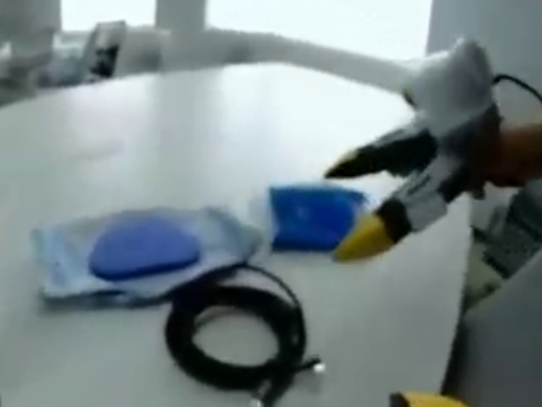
**Question:** Estimate the extra distance from the camera to the spot at (x=104, y=199) compared with the spot at (x=390, y=362).
Options: 15.3 centimeters | 27.5 centimeters
**Answer:** 15.3 centimeters

**Question:** Depth reading at the spot at (x=278, y=66)?
Options: 852.5 centimeters | 193.3 centimeters | 92.0 centimeters | 405.9 centimeters
**Answer:** 193.3 centimeters

**Question:** Less than 37 centimeters between the lens and the spot at (x=29, y=278)?
Options: No | Yes
**Answer:** Yes

**Question:** How far into the scene is the spot at (x=385, y=46), counting from the camera?
Options: 421.8 centimeters | 111.2 centimeters | 821.4 centimeters | 216.6 centimeters
**Answer:** 216.6 centimeters

**Question:** what depth is the spot at (x=161, y=224) at
Options: 36.4 centimeters | 25.2 centimeters
**Answer:** 36.4 centimeters

**Question:** please estimate depth for the spot at (x=170, y=155)
Options: 17.8 centimeters | 58.1 centimeters | 32.2 centimeters
**Answer:** 58.1 centimeters

